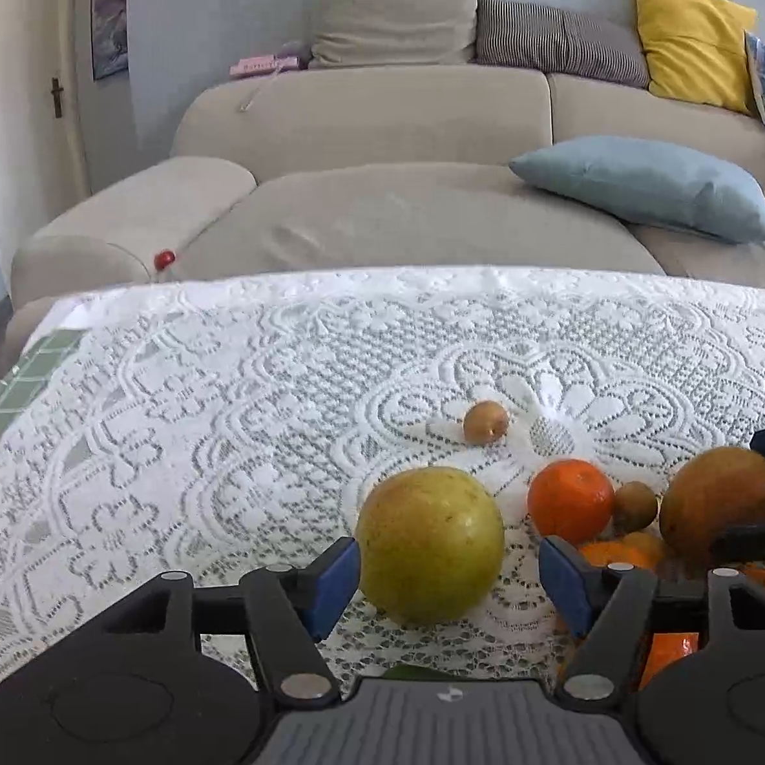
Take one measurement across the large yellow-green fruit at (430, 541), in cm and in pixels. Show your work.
Real span ≈ 6.3 cm
Edges: (424, 467), (437, 622)
Span in pixels = sqrt((437 - 424)^2 + (622 - 467)^2) = 156 px
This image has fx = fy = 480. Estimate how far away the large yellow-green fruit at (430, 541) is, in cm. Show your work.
Depth = focal length * real span / span in pixels = 480 * 6.3 / 156 = 19.4 cm
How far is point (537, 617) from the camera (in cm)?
21.0
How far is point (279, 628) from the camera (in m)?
0.075
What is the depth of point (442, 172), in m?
0.835
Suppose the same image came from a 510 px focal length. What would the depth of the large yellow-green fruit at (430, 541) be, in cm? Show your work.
Depth = focal length * real span / span in pixels = 510 * 6.3 / 156 = 20.6 cm
